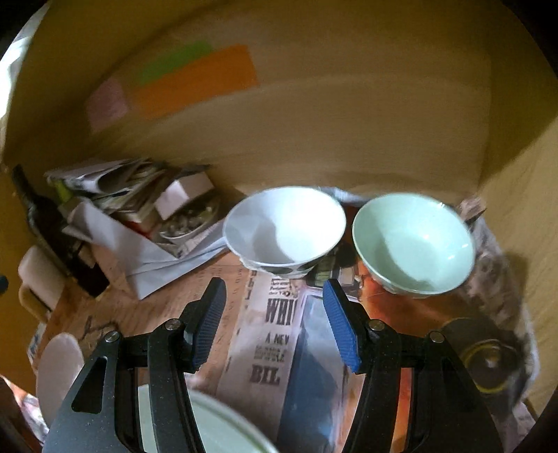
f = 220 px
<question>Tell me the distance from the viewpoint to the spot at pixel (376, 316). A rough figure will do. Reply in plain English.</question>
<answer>It's roughly 186mm from the lens.</answer>
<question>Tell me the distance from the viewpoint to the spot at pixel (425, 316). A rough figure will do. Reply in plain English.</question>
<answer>It's roughly 166mm from the lens.</answer>
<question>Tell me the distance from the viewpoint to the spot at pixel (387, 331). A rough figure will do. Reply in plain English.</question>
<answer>It's roughly 67mm from the lens.</answer>
